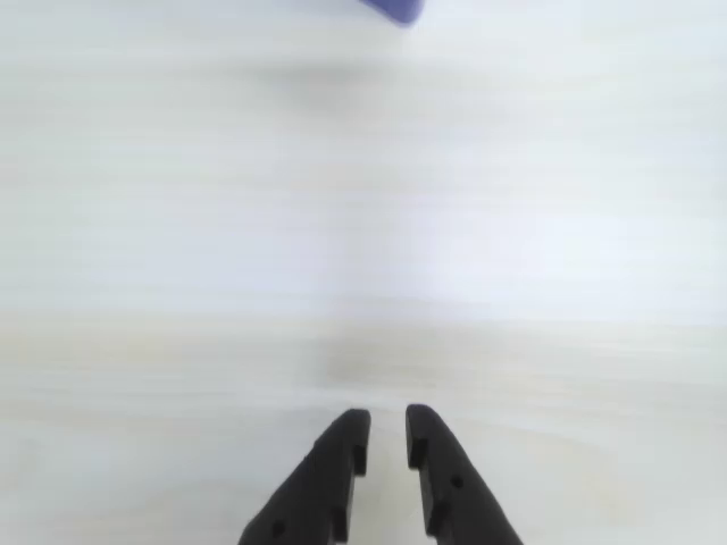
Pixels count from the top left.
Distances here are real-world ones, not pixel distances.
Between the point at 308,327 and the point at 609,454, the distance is 11.8 cm.
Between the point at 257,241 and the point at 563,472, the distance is 14.2 cm.
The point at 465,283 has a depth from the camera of 15.1 cm.
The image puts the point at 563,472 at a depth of 14.2 cm.
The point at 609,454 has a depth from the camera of 14.1 cm.
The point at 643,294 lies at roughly 14.7 cm from the camera.
